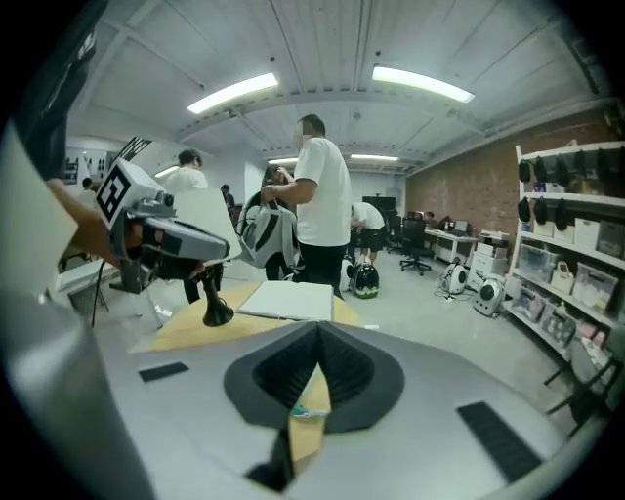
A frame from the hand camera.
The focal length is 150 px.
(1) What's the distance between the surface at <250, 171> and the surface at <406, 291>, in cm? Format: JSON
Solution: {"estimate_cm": 436.4}
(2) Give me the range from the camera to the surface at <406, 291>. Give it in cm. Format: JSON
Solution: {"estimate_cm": 187.4}
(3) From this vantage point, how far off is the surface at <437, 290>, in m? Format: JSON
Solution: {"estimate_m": 1.803}
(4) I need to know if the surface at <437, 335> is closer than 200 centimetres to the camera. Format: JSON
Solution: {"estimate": true}
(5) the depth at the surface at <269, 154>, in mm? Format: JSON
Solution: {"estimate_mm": 3761}
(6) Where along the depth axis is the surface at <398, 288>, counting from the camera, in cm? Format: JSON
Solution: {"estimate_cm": 197.6}
